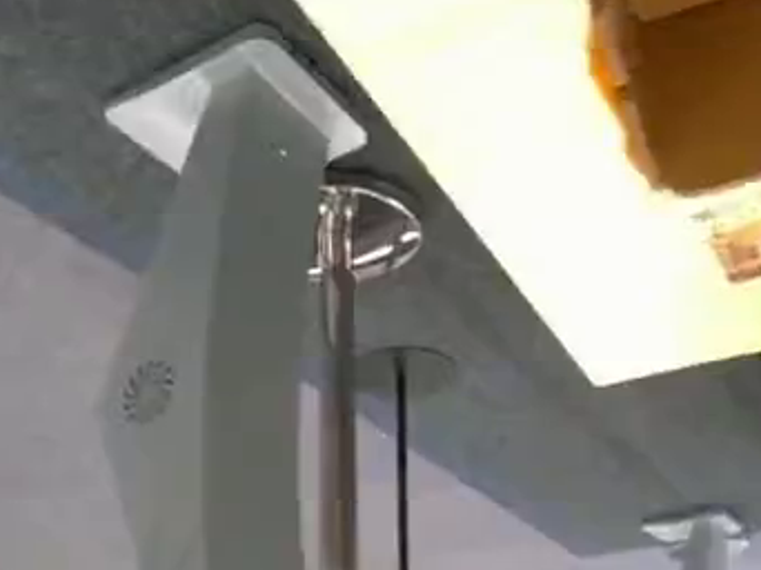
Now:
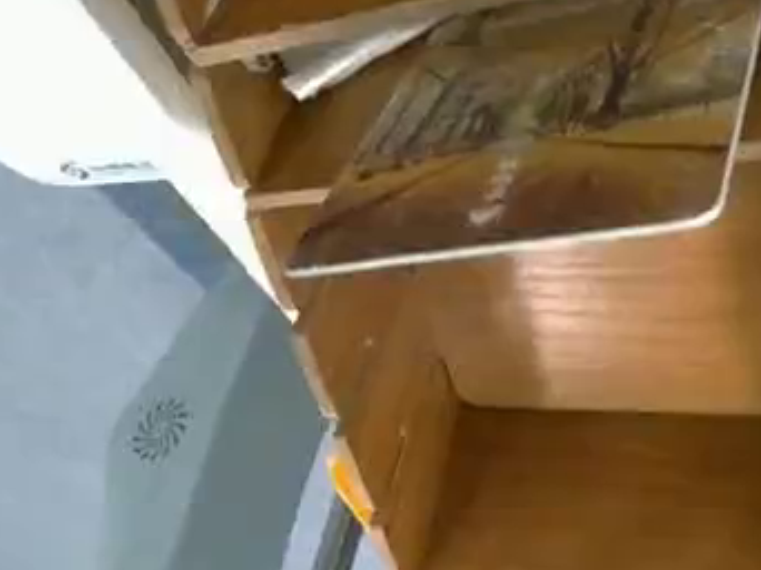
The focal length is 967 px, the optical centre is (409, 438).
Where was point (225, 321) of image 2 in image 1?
[171, 270]
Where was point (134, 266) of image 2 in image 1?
[42, 263]
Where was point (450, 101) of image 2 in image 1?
out of view
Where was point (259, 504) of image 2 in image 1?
[255, 434]
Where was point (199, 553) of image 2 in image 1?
[216, 491]
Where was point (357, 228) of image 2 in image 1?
out of view
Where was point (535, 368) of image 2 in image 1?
out of view
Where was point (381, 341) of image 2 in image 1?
out of view
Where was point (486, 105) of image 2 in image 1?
out of view
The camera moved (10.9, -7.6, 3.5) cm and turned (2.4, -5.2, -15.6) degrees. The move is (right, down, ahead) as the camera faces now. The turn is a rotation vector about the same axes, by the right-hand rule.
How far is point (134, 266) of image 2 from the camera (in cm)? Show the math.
In image 1: (42, 263)
Lens distortion: small
Without the rotation = (42, 263) rotated by (-2.4, 5.2, 15.6) degrees = (193, 231)
Disparity in x = 193 - 134 = 59 px
Pixels from centre = 193 - 409 = -216 px
Depth = (focal length * move right - pixels from centre * move ahead) / disparity = (967 * 10.9 - (-216) * 3.5) / 59 = (10540.3 - (-756)) / 59 = 11296.3 / 59 = 191.5 cm
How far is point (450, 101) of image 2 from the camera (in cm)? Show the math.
In image 1: out of view, so can't triangulate
Estimated depth: about 13.8 cm
